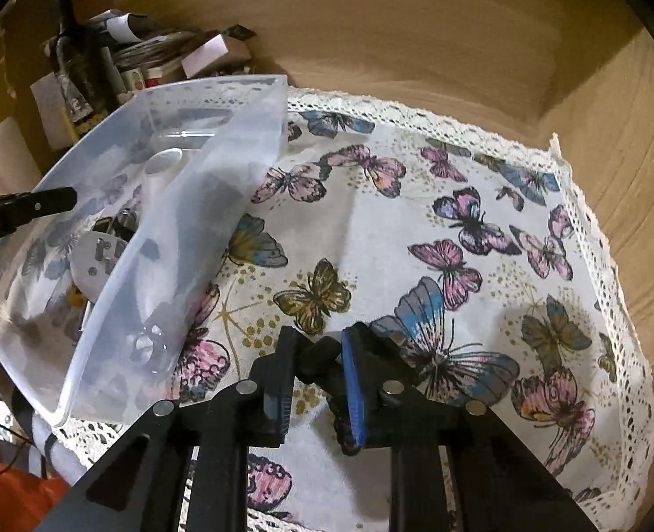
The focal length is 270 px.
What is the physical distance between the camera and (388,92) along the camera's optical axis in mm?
318

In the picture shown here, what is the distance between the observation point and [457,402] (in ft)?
0.385

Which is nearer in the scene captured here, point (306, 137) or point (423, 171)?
point (423, 171)

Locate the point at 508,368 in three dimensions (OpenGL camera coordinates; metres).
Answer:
(0.108, -0.060, -0.127)

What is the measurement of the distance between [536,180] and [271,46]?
1.270 feet

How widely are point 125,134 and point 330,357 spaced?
272 millimetres

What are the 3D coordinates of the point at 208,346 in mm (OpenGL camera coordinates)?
(-62, -42, -129)

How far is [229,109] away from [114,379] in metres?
0.236

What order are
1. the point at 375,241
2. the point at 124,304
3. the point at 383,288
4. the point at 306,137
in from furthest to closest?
the point at 306,137 > the point at 375,241 > the point at 383,288 > the point at 124,304

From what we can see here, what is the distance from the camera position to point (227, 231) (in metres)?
0.166

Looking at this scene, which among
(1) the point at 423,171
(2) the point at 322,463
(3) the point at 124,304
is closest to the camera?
(3) the point at 124,304

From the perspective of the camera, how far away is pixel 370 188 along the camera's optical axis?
211 millimetres

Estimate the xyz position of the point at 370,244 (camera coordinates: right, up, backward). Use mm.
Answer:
(29, 14, -178)

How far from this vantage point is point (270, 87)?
0.546 ft

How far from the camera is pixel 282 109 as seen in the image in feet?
0.653

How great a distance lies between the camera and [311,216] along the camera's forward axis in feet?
0.617

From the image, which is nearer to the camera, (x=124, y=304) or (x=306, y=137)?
(x=124, y=304)

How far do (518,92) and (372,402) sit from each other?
415 millimetres

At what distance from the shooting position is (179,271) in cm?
11.7

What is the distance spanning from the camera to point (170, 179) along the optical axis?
0.158 m

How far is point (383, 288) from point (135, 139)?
27.6 cm

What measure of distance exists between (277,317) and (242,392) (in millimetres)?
71

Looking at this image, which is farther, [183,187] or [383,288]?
[383,288]
